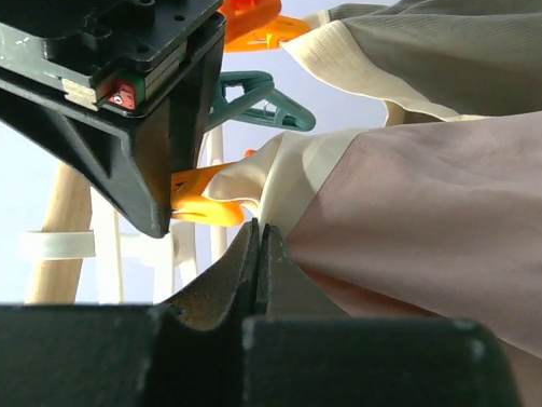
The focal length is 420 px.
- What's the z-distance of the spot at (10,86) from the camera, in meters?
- 0.115 meters
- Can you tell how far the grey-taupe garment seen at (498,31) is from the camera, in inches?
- 9.6 inches
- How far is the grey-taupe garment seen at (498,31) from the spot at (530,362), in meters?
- 0.187 meters
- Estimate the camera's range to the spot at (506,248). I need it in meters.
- 0.160 meters
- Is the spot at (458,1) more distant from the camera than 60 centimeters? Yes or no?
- no
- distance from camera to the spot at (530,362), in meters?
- 0.162 meters
